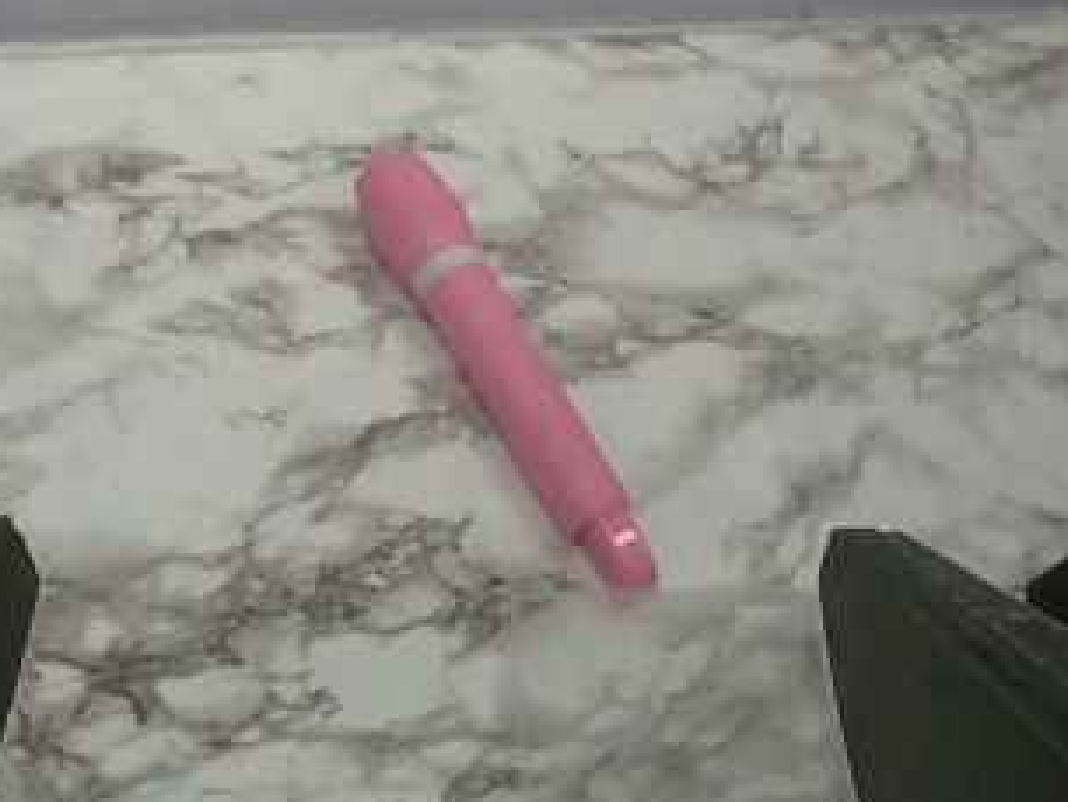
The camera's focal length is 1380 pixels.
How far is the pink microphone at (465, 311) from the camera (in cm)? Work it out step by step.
Real span: about 23.1 cm
Endpoints: (377, 155), (624, 590)
Span in pixels = sqrt((624 - 377)^2 + (590 - 155)^2) = 500 px
Depth = focal length * real span / span in pixels = 1380 * 23.1 / 500 = 63.8 cm
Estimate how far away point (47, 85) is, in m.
0.661
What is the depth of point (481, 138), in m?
0.727
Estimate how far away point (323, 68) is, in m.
0.723
